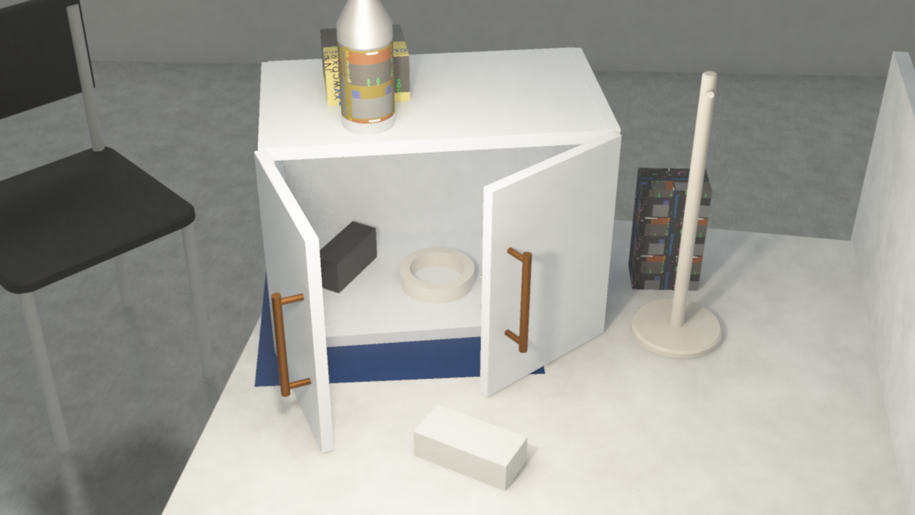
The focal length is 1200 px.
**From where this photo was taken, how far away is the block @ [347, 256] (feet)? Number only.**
5.4

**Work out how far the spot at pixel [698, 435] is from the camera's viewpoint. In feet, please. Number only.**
4.7

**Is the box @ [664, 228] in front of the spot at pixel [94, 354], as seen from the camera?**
yes

